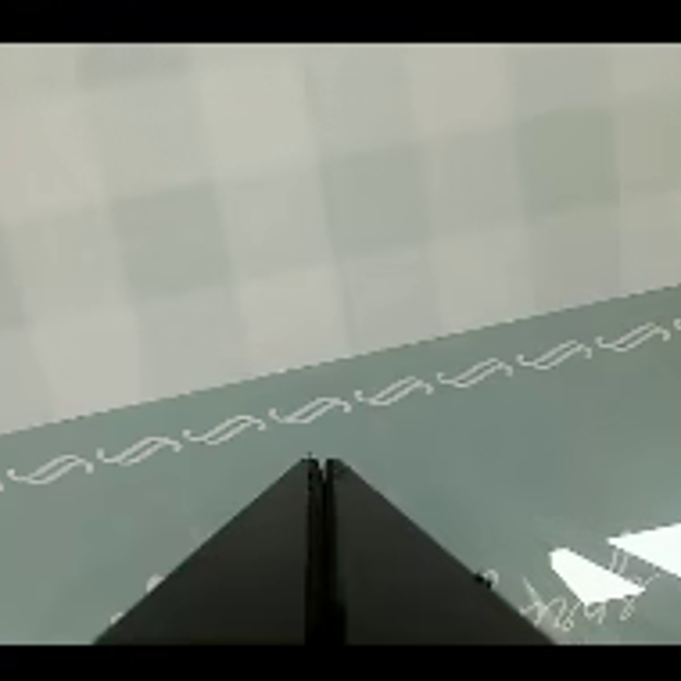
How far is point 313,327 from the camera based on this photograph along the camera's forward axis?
1.138ft

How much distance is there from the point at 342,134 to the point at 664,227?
0.468 ft

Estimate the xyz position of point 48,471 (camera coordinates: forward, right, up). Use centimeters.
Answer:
(34.1, -11.6, -5.2)

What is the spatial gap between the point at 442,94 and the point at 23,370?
0.633ft

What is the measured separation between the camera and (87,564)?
35.3 centimetres

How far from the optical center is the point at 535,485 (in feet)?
1.245

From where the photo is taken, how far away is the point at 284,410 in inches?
13.90

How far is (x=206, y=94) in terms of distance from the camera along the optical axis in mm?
317

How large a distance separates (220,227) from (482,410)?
0.134m

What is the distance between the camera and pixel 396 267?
0.347 meters

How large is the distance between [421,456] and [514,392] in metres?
0.048

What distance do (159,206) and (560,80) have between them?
163 millimetres

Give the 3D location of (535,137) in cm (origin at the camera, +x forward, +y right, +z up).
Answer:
(34.4, 7.8, 8.0)

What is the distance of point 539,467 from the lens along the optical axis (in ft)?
1.240

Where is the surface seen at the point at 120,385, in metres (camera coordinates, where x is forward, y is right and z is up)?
(0.338, -0.087, -0.018)

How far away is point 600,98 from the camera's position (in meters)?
0.345

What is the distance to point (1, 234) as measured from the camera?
1.037 feet

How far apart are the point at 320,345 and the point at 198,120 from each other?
3.91 inches
